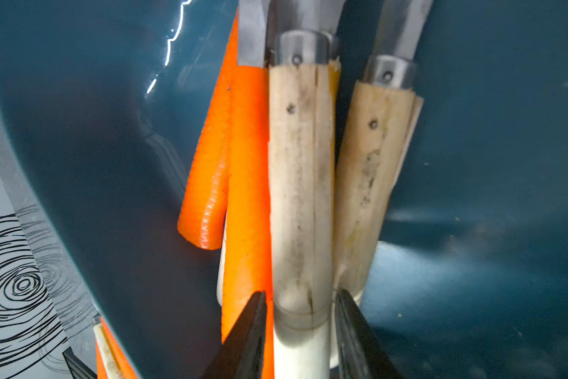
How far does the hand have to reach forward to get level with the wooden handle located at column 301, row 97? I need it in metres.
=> 0.005 m
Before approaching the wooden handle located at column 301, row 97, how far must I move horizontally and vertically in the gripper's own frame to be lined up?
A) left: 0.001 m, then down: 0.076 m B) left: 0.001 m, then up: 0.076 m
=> B)
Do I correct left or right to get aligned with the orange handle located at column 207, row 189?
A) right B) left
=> B)
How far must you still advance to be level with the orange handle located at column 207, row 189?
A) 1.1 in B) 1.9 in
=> B)
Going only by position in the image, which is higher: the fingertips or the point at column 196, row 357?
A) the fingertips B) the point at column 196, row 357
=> A)
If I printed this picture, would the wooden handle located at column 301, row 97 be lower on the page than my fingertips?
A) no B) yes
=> A)
